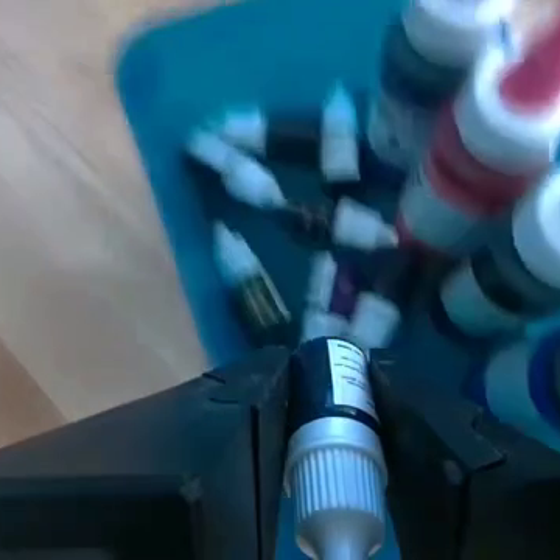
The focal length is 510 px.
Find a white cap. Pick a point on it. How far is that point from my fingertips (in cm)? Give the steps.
Where the fingertips would meet: pixel (334, 368), depth ~ 10.9 cm
White cap: pixel (450, 25), depth ~ 13.0 cm
Ahead = object depth - fingertip depth = 13.0 - 10.9 = 2.1 cm
Right of the fingertips ~ 3.2 cm
Down from the fingertips ~ -8.5 cm
Straight-line distance = sqrt(ahead**2 + right**2 + down**2) = sqrt(2.1**2 + 3.2**2 + (-8.5)**2) = 9.3 cm
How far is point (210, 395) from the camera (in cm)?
7.3
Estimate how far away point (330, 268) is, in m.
0.189
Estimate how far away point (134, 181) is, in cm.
22.4
